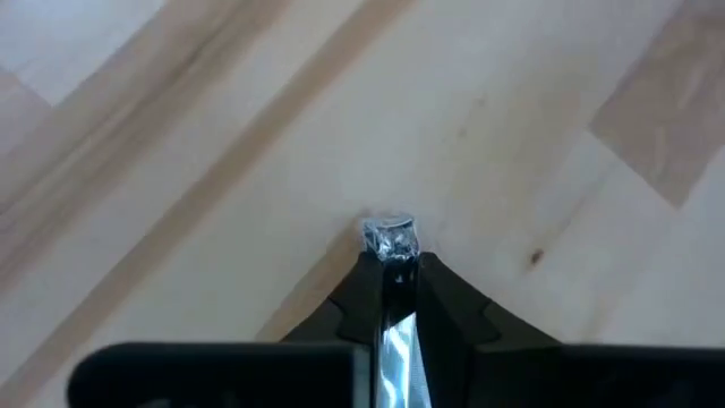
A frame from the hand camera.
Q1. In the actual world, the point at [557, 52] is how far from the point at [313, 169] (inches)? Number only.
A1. 3.7

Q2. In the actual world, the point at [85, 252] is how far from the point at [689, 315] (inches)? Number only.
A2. 7.5

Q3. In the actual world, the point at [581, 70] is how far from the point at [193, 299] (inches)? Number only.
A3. 5.7

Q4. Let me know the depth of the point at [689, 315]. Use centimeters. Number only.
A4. 12.6

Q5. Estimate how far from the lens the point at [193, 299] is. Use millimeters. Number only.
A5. 102

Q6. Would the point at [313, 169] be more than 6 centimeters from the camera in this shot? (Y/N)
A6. Y

